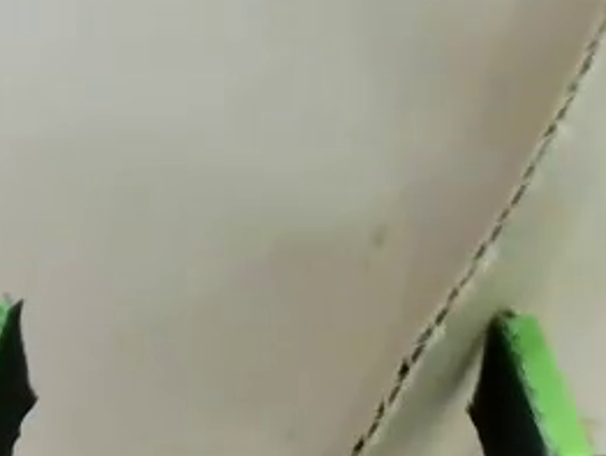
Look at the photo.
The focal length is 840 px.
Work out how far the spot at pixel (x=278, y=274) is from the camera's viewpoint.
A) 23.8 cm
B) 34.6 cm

B) 34.6 cm

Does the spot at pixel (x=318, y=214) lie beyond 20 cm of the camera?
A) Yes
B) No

A) Yes

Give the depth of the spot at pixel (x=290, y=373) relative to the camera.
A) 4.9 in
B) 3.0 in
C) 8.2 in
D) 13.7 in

D) 13.7 in

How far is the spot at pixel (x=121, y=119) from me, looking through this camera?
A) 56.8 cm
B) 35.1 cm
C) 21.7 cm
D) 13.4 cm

B) 35.1 cm

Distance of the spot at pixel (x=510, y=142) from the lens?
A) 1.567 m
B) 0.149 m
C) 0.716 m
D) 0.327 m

D) 0.327 m

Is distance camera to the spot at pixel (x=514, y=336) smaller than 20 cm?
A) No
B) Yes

B) Yes

